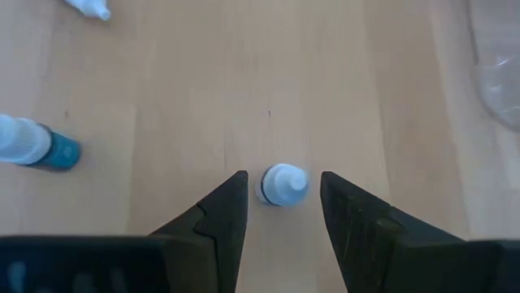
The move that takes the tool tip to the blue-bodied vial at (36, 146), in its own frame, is 4 inches to the left, 1 inch up and 0 inches back.
